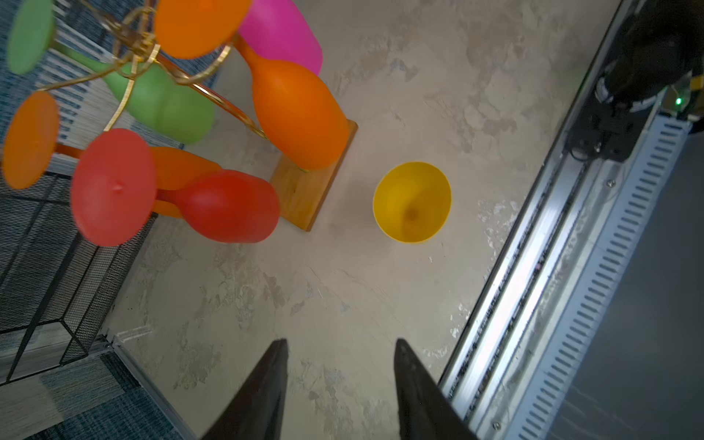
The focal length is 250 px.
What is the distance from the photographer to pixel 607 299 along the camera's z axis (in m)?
0.327

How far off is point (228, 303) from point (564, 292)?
579 millimetres

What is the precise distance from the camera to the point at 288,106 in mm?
216

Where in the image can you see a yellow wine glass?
(411,202)

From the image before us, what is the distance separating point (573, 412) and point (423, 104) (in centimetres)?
46.9

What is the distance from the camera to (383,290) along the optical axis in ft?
1.382

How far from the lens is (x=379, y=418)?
1.300ft

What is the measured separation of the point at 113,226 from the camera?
0.542 feet

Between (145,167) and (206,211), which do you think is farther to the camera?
(206,211)

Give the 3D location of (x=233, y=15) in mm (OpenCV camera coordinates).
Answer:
(-57, -101, 136)

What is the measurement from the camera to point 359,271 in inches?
17.29

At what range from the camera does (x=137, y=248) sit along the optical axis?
0.617 meters

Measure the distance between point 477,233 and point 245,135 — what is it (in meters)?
0.507

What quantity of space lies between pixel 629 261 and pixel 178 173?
57.6cm

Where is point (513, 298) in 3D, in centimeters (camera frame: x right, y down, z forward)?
(26.0, 11.9, 36.3)

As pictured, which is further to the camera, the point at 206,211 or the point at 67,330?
the point at 67,330

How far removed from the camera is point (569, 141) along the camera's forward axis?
0.358 m

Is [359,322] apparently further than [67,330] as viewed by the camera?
No
